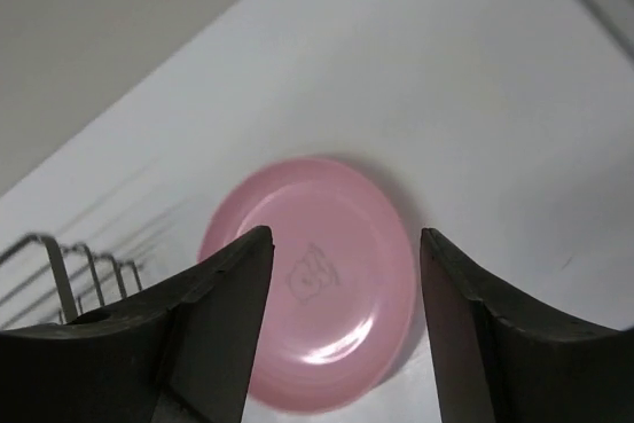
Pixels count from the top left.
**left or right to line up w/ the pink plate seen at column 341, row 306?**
left

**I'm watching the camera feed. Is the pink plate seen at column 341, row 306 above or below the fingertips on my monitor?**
below

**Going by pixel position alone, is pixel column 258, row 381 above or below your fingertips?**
below

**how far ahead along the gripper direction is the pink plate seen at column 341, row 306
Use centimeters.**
7.4 cm

